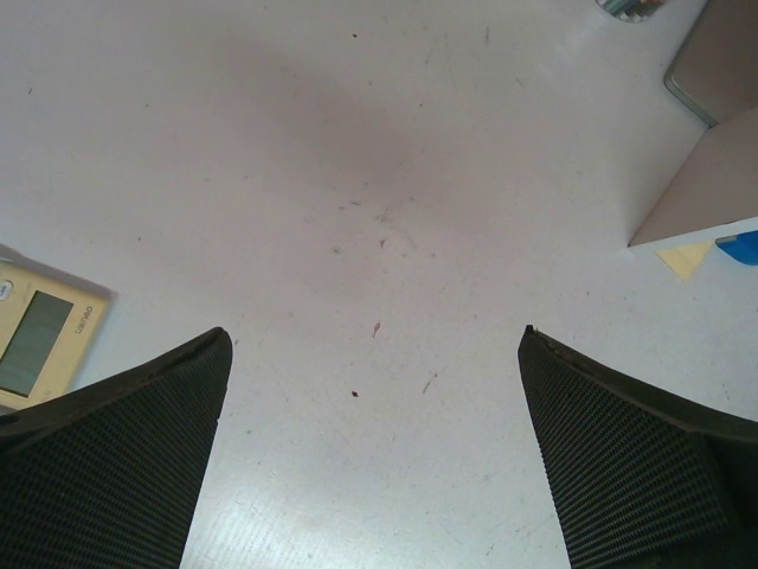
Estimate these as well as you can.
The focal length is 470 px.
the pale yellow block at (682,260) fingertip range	366 mm
